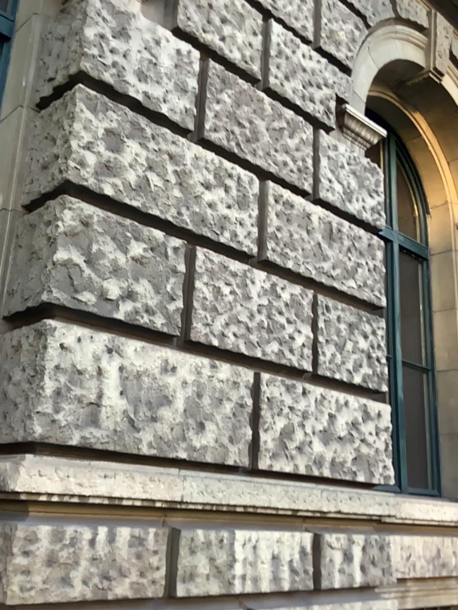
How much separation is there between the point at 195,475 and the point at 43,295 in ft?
3.17

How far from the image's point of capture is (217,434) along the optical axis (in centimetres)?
291

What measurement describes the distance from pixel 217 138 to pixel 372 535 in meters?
2.24

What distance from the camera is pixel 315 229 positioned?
3704mm

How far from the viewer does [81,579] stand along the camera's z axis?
233 centimetres

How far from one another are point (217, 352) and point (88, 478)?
2.79 feet

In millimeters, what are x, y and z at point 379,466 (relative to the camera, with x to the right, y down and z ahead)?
(822, 885, 3719)

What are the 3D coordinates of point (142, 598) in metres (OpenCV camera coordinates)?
(-0.32, 1.09, 2.50)

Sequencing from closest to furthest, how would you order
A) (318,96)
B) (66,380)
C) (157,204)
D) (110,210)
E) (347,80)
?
(66,380), (110,210), (157,204), (318,96), (347,80)

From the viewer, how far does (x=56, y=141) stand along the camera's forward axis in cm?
274

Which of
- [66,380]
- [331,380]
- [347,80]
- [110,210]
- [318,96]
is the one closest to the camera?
[66,380]

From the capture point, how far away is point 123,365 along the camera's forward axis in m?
2.62

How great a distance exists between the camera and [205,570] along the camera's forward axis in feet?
9.00

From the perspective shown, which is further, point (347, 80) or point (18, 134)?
point (347, 80)

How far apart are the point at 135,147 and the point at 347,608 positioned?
2.41 m

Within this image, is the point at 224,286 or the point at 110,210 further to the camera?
the point at 224,286

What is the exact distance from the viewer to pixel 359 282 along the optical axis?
3.91m

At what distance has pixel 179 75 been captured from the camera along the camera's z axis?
3196mm

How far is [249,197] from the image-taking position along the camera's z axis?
338 centimetres

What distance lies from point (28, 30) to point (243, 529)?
2508 millimetres

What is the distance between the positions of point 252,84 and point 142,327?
1615 millimetres

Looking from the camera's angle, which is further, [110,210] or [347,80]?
[347,80]

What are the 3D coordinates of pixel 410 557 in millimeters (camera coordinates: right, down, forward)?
(1100, 1533, 4126)
